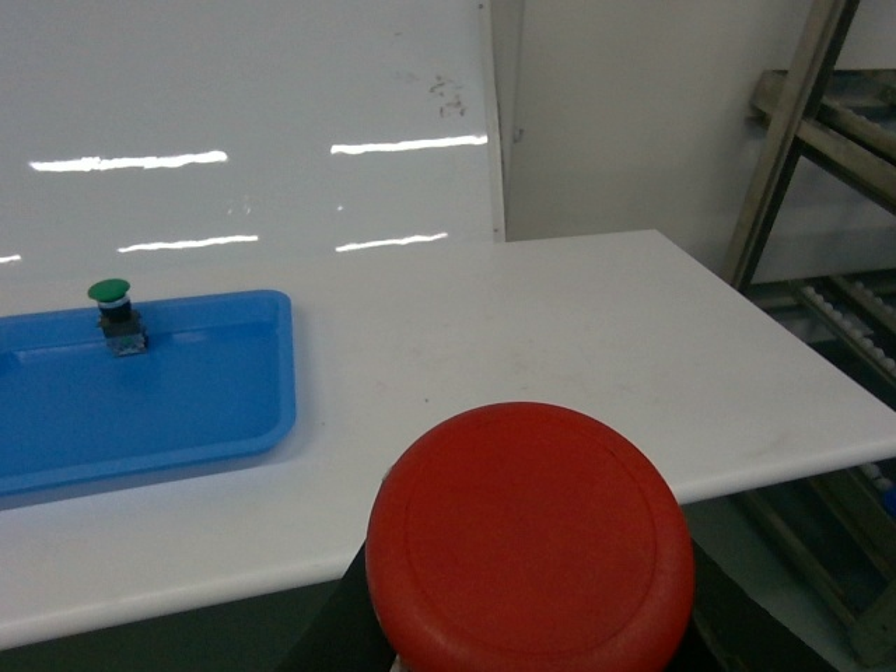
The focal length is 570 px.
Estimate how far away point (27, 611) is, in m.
0.372
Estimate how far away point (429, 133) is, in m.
0.812
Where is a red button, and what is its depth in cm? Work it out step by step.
Pixel: (532, 538)
Edge pixels: (367, 536), (689, 536)
Size in pixels = 689 − 367 = 322 px
Real size ≈ 3.9 cm
Depth = focal length × real size / size in pixels = 570 × 3.9 / 322 = 6.9 cm
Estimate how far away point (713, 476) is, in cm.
49.7
